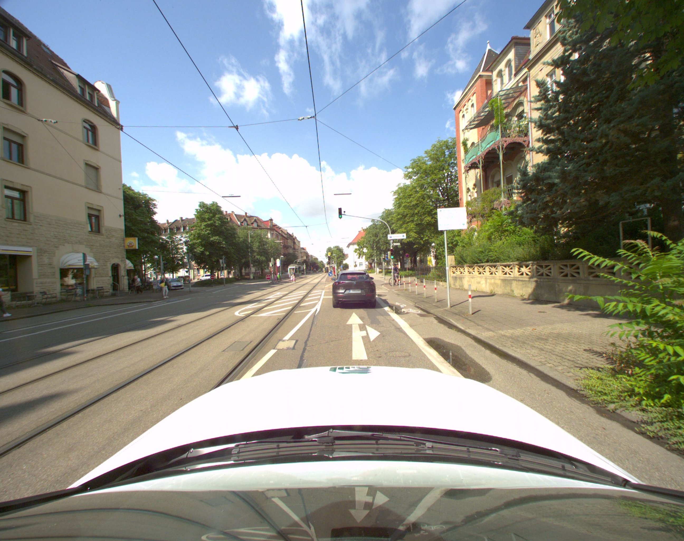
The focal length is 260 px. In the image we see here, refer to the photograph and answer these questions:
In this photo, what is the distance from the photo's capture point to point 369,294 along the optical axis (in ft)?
32.2

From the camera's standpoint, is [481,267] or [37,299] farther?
[37,299]

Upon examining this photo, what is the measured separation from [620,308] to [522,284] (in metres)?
7.68

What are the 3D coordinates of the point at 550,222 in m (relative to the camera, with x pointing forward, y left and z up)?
(8.16, -6.50, 1.47)

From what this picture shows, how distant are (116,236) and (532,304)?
98.9 feet

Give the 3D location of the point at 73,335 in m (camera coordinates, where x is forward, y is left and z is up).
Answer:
(7.52, 8.03, -1.92)

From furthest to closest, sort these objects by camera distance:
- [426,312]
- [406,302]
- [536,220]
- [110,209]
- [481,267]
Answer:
[110,209] > [481,267] > [406,302] > [426,312] > [536,220]

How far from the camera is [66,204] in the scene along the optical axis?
1841 cm

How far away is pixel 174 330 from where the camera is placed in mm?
7050

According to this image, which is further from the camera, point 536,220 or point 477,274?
point 477,274

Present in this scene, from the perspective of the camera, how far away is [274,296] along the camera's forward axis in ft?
52.2

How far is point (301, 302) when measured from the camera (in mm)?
12152

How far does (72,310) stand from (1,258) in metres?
6.83

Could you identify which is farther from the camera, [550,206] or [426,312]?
[426,312]

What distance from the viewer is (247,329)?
6.77 metres

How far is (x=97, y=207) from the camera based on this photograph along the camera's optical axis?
2087 centimetres

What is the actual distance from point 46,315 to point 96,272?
9.19 meters

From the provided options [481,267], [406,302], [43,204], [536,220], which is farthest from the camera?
[43,204]

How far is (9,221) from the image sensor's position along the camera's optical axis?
15.0m

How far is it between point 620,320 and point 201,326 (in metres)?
8.73

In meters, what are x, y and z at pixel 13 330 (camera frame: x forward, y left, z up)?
(9.80, 12.78, -2.32)

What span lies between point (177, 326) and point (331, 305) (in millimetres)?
5533

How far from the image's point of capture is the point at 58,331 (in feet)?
27.9
